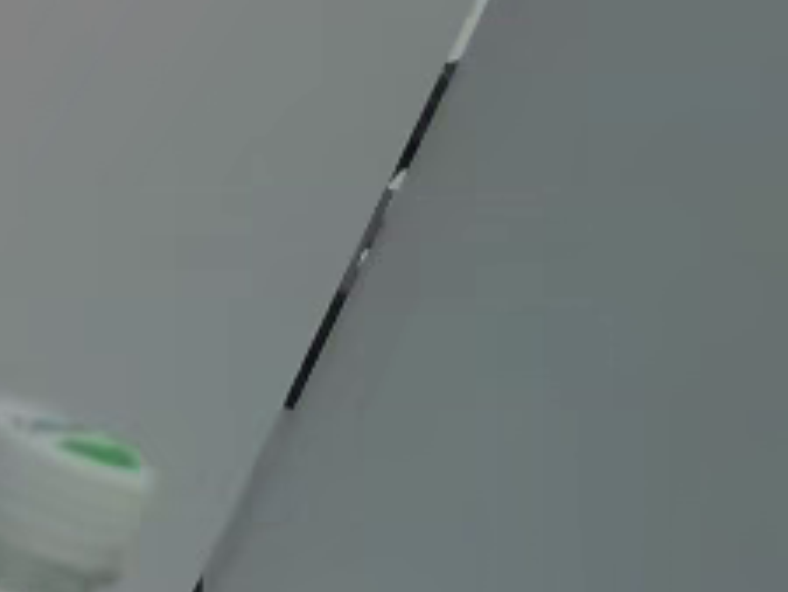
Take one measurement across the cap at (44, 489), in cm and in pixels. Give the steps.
Actual size ≈ 2.4 cm
Edges: (20, 549), (74, 420)
Size in pixels = sqrt((74 - 20)^2 + (549 - 420)^2) = 140 px
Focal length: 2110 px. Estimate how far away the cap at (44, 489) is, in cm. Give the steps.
Distance = focal length * actual size / size in pixels = 2110 * 2.4 / 140 = 36.2 cm
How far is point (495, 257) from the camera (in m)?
0.736
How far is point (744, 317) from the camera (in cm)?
62.4
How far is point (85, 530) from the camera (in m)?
0.336
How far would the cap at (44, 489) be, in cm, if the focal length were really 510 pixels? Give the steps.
Distance = focal length * actual size / size in pixels = 510 * 2.4 / 140 = 8.7 cm
